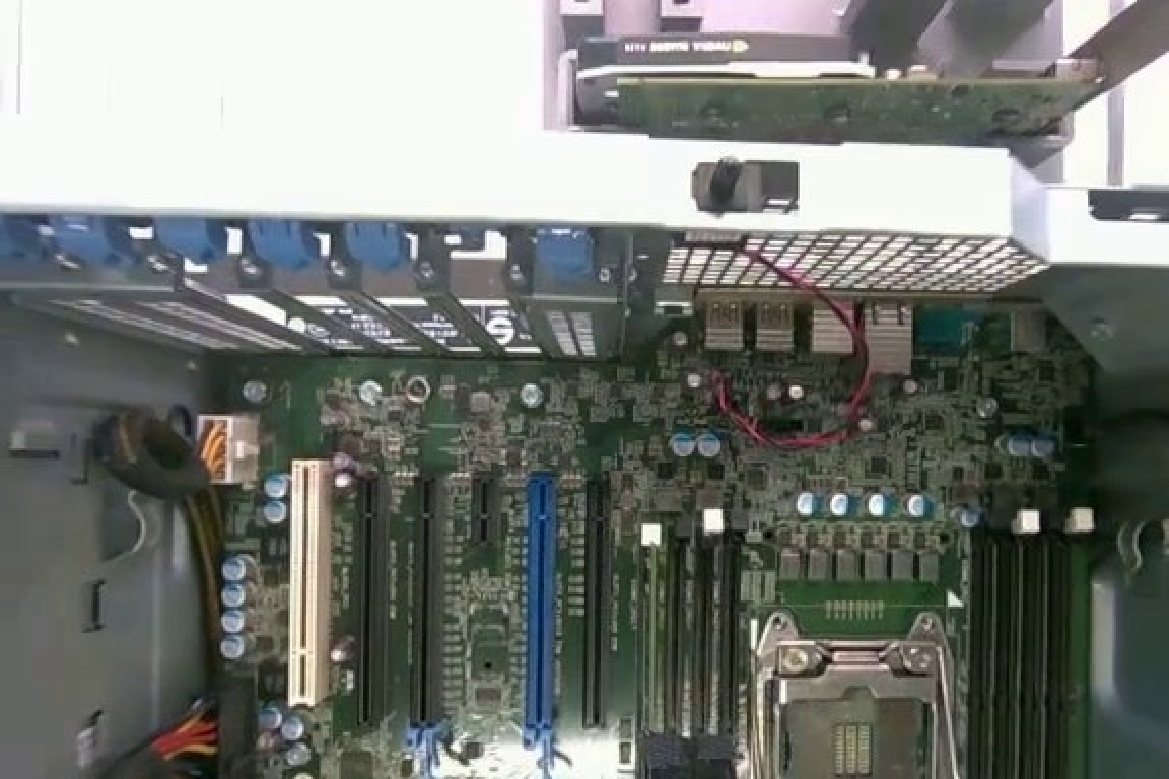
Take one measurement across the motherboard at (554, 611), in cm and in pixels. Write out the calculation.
Physical size ≈ 27.7 cm
Endpoints: (229, 635), (971, 581)
Size in pixels = √((971 - 229)² + (635 - 581)²) = 744 px
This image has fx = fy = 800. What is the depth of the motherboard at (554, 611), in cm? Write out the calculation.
Depth = focal length · physical size / size in pixels = 800 · 27.7 / 744 = 29.8 cm
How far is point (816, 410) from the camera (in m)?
0.304
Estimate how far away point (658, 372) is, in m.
0.302
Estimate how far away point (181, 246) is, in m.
0.176
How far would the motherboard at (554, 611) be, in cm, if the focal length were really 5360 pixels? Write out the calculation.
Depth = focal length · physical size / size in pixels = 5360 · 27.7 / 744 = 199.6 cm
